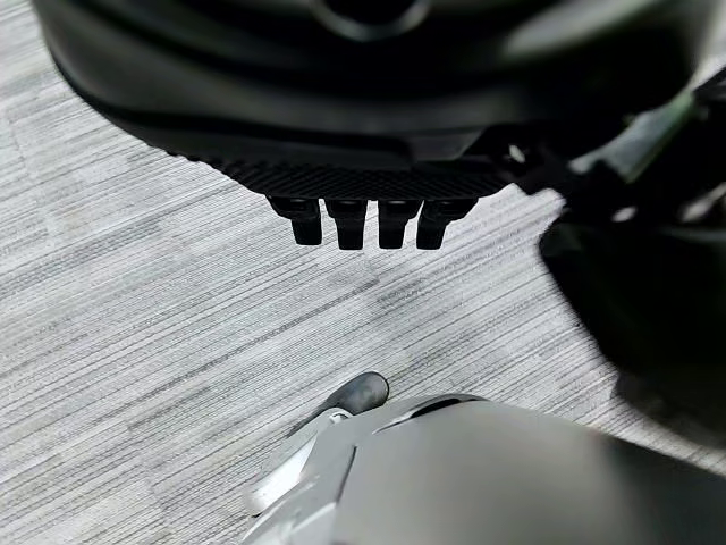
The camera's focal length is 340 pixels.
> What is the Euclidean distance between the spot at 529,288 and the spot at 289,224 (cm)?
Straight line: 45.8cm.
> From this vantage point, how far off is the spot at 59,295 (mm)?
It's about 568mm away.
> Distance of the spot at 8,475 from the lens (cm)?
I'd say 50.5cm.
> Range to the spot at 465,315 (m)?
It's roughly 0.622m from the lens.
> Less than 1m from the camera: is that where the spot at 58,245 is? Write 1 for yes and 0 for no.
1
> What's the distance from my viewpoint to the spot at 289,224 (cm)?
Somewhere near 62.6cm.
